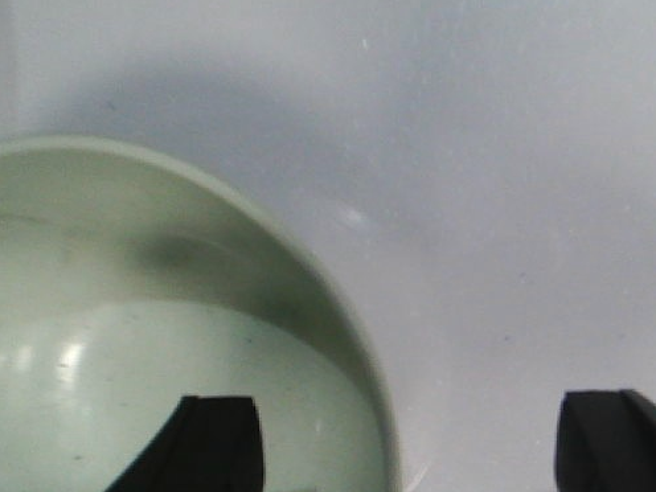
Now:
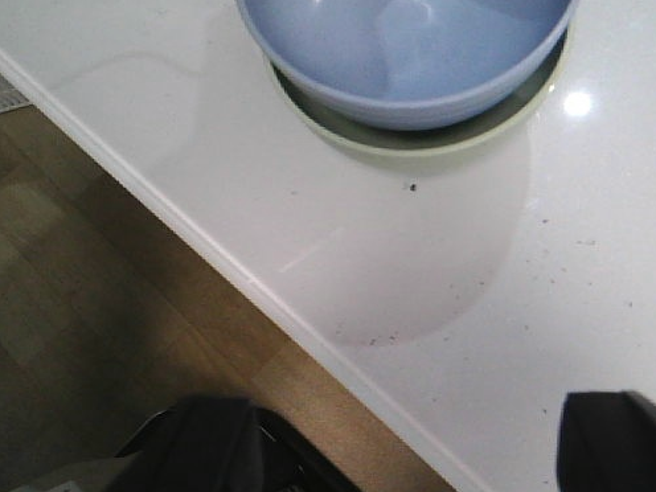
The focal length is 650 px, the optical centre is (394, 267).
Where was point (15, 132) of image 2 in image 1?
out of view
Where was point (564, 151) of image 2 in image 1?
[469, 468]
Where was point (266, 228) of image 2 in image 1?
out of view
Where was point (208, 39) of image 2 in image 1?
out of view
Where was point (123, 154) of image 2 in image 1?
out of view
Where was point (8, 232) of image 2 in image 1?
out of view
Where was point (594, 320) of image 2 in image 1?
out of view
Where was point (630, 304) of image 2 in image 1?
out of view
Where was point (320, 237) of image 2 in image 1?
out of view
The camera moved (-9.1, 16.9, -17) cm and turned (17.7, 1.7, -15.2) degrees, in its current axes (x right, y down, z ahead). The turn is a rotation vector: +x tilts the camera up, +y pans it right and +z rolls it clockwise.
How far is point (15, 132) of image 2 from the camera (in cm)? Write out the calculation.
In image 1: out of view, so can't triangulate
Depth: about 125.6 cm
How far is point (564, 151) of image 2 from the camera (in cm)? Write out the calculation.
In image 1: (469, 468)
Lens distortion: small
Corrected for the turn = (469, 468) rotated by (-17.7, -1.7, 15.2) degrees = (366, 730)
Parallax in y = 730 - 151 = 579 px
Pixels from centre = 730 - 267 = 463 px
Depth = (focal length * move down - pixels from centre * move ahead) / parallax = (650 * 16.9 - 463 * (-17)) / 579 = (10985 - (-7871)) / 579 = 18856 / 579 = 32.6 cm
